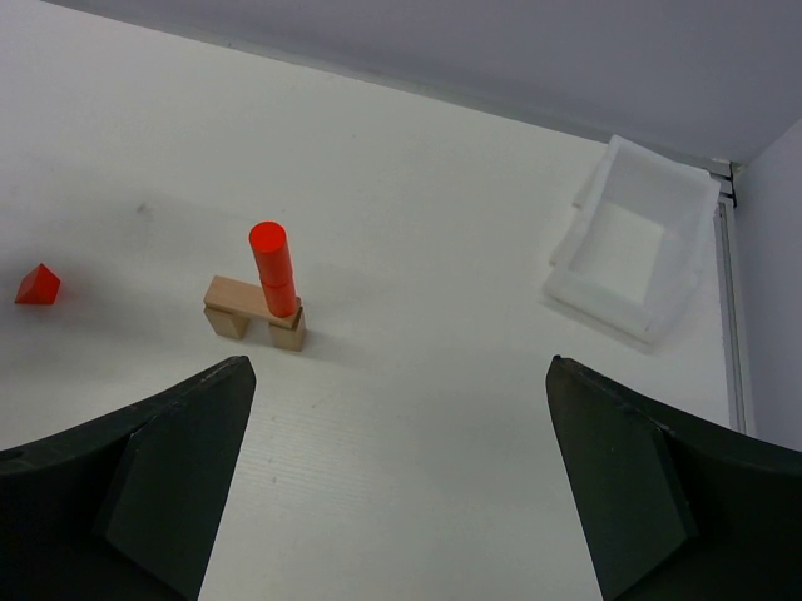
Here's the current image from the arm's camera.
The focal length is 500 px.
If this photo were rotated 90 degrees clockwise, would the tan block located at (227, 324) end up nearer the bottom or top? Answer: top
Turned upside down by a half turn, would the image show the tan block located at (227, 324) in its left half? Answer: no
